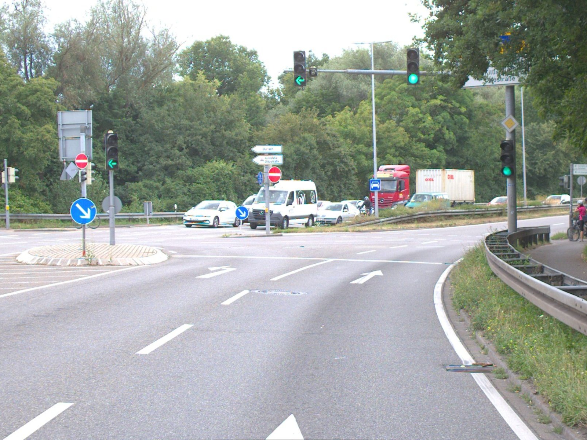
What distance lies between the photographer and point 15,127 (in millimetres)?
78739

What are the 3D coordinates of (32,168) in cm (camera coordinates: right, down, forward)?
(-1631, -322, 7839)

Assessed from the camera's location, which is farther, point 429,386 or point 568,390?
point 429,386

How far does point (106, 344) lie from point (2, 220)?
2417 inches

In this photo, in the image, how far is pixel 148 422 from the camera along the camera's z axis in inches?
333

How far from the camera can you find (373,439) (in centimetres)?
821

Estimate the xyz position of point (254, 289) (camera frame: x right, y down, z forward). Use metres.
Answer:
(-0.70, 1.23, 22.40)

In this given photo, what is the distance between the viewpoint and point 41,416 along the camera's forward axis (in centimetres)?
863

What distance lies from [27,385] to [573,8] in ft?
28.5

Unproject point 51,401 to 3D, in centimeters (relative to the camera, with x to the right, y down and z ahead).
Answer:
(-180, 134, 936)

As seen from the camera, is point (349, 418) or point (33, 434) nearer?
point (33, 434)

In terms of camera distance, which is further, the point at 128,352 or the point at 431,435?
the point at 128,352

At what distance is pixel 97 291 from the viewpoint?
2137 cm

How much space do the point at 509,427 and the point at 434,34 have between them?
22.8 metres

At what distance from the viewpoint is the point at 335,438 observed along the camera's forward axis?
819 centimetres

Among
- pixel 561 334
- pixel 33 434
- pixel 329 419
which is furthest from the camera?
pixel 561 334

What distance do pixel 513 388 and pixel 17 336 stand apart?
571 centimetres

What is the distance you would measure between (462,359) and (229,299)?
7721mm

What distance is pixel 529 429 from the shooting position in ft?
28.5

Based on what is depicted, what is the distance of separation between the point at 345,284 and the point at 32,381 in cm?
1482

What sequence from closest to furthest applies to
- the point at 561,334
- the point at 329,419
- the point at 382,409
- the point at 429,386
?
the point at 329,419 < the point at 382,409 < the point at 429,386 < the point at 561,334

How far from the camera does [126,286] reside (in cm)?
2267

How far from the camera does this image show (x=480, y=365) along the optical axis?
12278 millimetres
